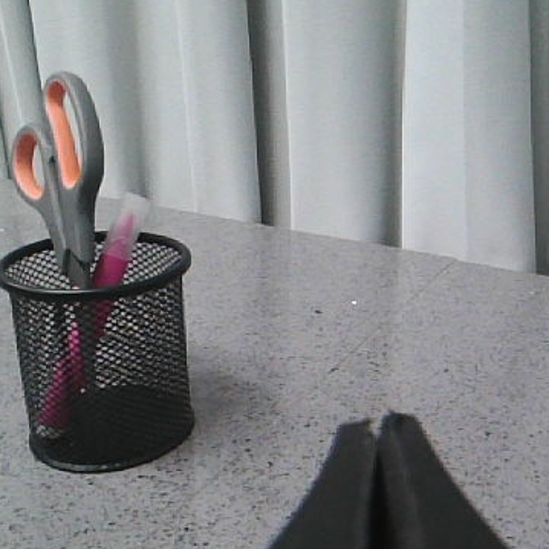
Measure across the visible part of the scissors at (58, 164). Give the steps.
True span: about 9.6 cm
Edges: (58, 72), (58, 260)
Span in the image = 260 - 72 = 188 px
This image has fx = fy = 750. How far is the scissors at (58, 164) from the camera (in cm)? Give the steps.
Depth = focal length * true span / span in the image = 750 * 9.6 / 188 = 38.3 cm
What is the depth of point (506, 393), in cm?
45.1
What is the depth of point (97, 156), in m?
0.37
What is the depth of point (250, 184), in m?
0.77
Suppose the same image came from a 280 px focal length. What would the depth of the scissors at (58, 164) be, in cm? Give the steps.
Depth = focal length * true span / span in the image = 280 * 9.6 / 188 = 14.3 cm
